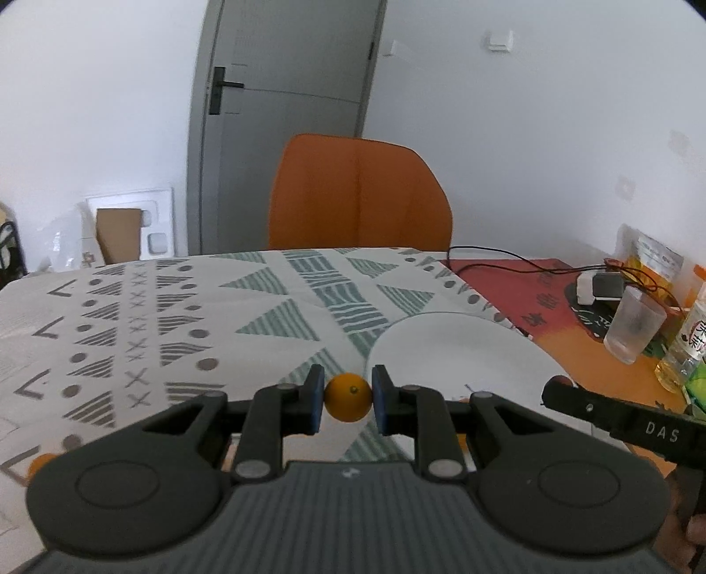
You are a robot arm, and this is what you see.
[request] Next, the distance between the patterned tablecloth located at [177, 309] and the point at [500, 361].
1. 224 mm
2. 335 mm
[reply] 2.
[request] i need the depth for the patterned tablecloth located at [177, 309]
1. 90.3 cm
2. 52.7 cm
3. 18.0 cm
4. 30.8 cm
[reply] 4.
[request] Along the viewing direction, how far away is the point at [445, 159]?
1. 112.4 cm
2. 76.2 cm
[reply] 1.
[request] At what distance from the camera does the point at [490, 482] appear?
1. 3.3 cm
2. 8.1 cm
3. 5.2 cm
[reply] 3.
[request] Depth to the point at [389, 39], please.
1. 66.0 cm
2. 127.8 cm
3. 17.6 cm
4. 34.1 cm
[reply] 2.
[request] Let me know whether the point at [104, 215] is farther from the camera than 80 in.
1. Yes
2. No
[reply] 2.
